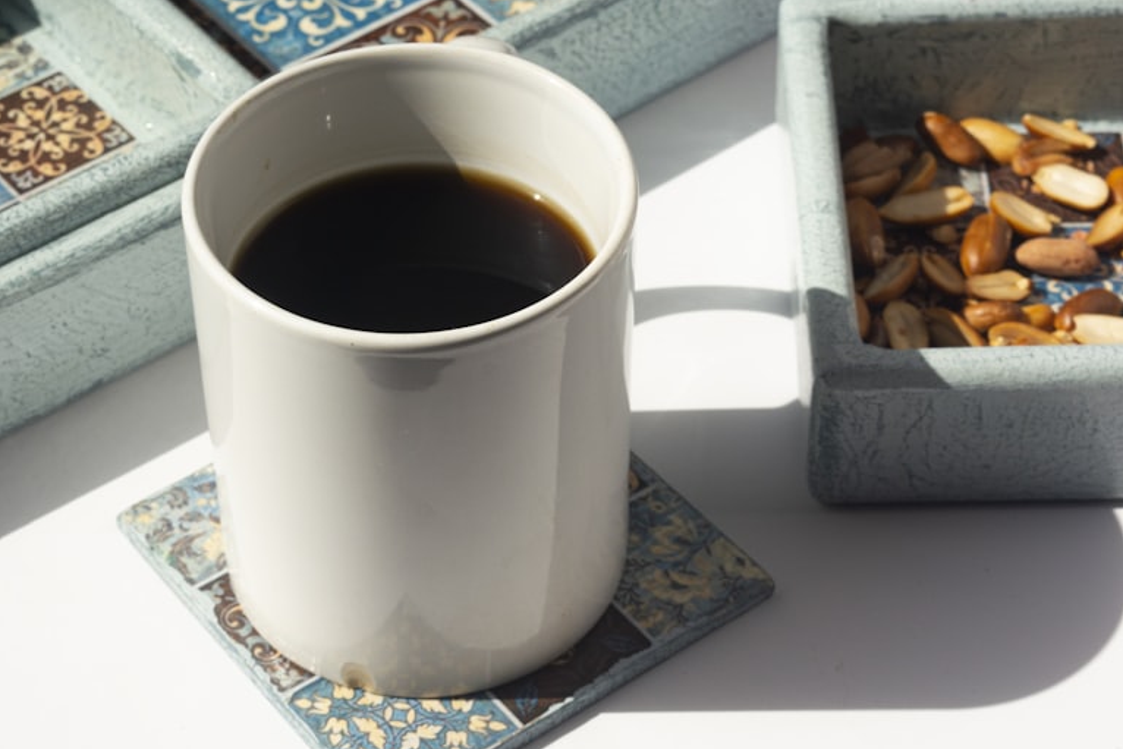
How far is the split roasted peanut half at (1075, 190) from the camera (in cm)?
66.2
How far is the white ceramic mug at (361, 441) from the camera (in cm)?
48.9
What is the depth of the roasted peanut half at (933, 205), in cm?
65.8
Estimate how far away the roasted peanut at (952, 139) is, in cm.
67.7
